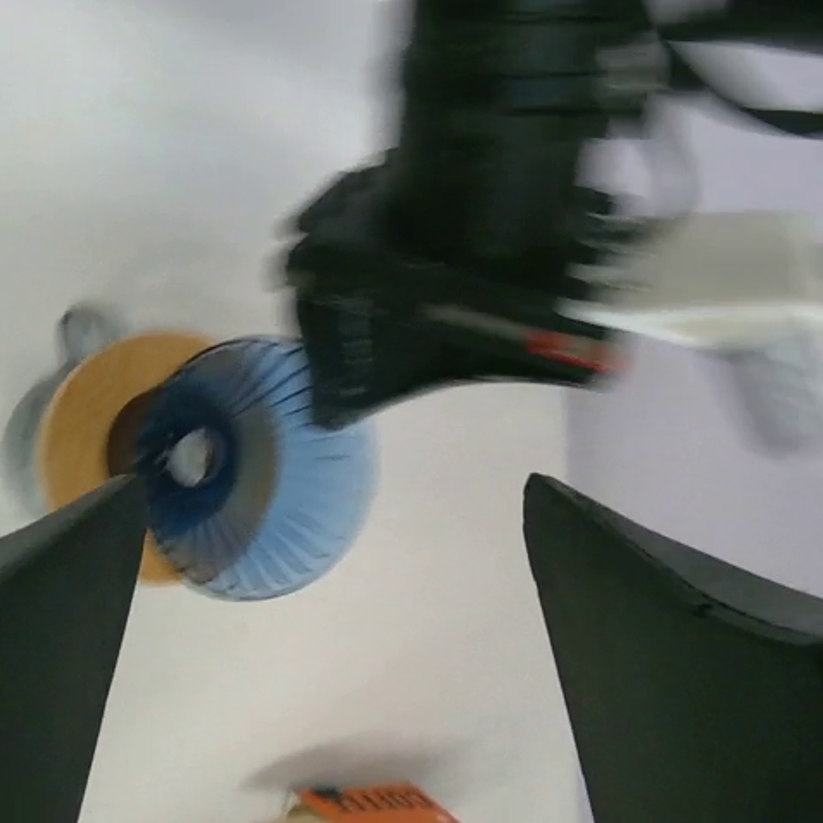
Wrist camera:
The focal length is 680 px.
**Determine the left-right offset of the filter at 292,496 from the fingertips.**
0.018m left

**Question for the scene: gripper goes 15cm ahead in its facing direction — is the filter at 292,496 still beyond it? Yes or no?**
no

